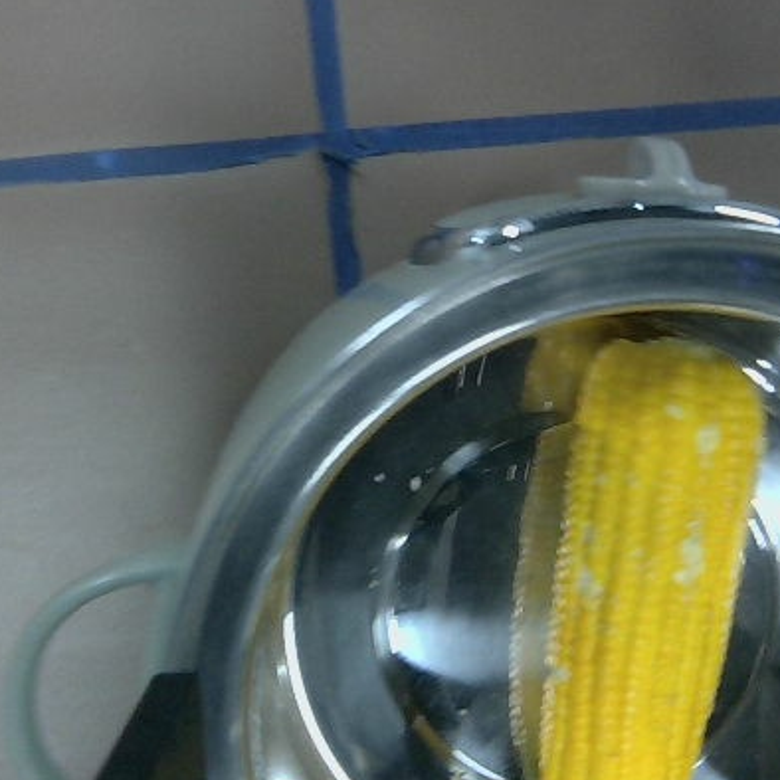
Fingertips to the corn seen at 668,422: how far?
11.2cm
